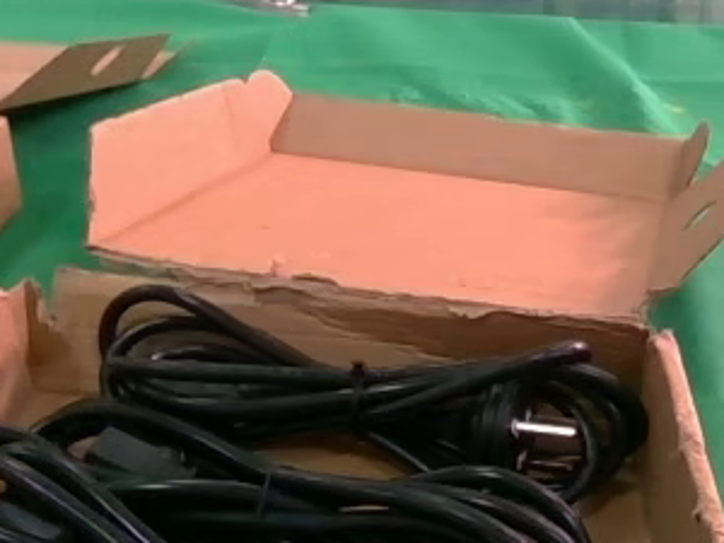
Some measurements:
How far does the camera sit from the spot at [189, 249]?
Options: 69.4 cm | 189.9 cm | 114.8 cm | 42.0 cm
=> 42.0 cm
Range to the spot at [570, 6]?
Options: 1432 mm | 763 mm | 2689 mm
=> 2689 mm
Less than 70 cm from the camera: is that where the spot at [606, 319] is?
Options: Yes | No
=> Yes
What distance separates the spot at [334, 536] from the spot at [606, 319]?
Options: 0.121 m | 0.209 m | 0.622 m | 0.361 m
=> 0.121 m
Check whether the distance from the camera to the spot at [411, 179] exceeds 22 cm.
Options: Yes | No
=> Yes
